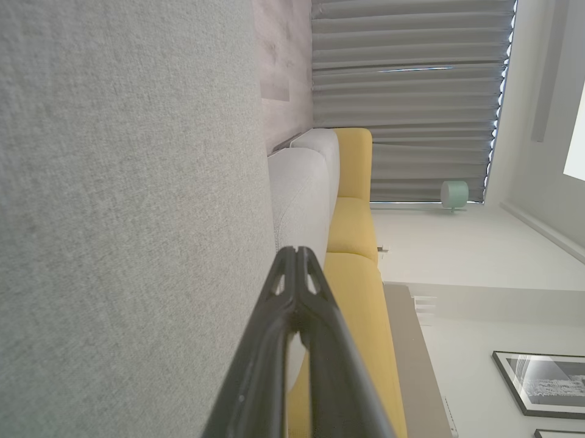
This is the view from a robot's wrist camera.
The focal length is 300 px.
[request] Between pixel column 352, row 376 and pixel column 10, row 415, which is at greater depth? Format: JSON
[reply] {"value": "pixel column 10, row 415"}
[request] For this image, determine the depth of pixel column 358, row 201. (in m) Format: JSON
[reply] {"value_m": 2.742}
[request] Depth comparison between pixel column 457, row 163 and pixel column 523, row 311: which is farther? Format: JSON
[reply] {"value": "pixel column 457, row 163"}
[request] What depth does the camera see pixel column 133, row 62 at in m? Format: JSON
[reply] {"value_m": 0.162}
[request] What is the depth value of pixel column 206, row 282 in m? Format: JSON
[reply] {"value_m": 0.235}
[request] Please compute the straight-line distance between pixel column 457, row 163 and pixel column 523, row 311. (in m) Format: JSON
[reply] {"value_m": 2.029}
